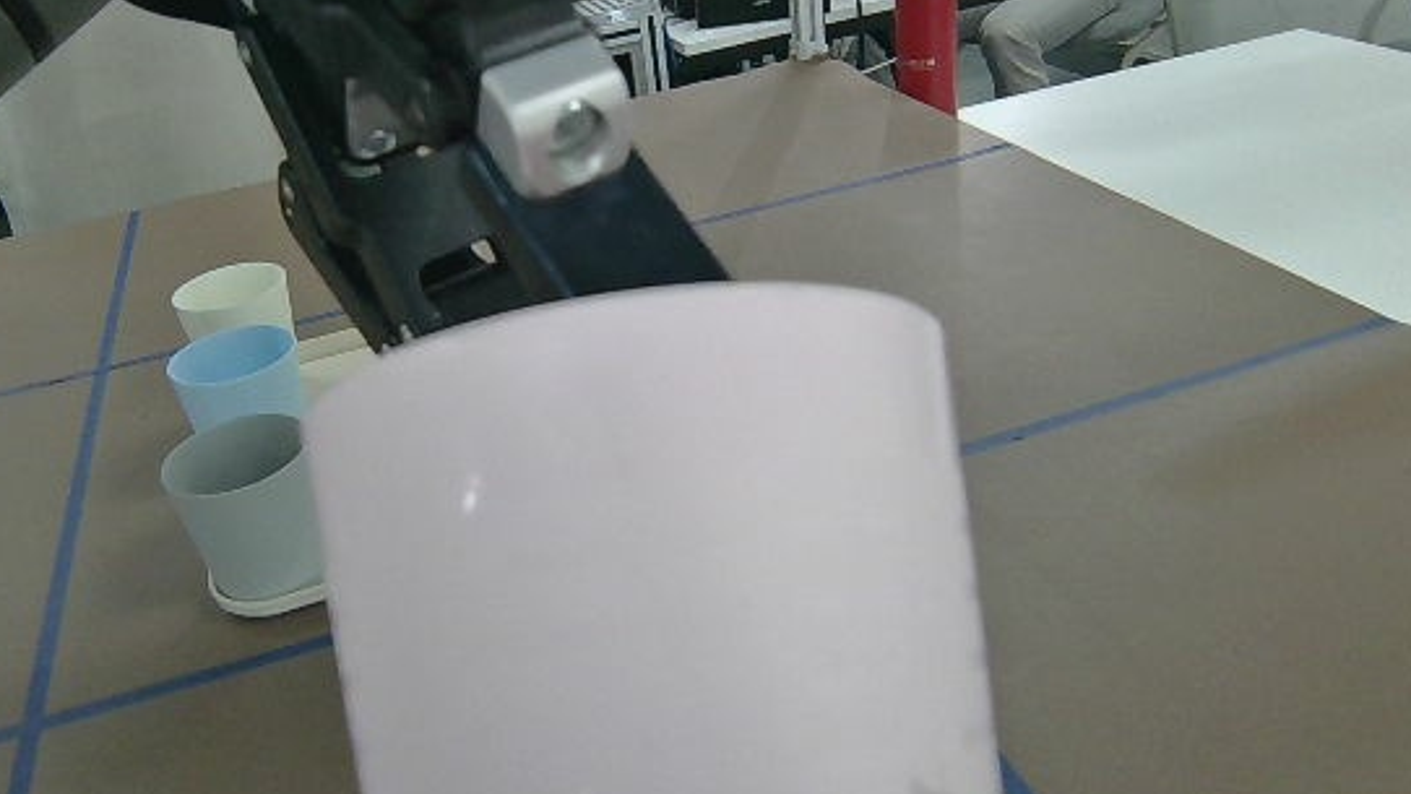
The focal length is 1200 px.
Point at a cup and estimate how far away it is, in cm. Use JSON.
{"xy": [240, 370], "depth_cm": 74.9}
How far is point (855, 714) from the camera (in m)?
0.10
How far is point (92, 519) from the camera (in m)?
0.75
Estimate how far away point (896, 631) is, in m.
0.10
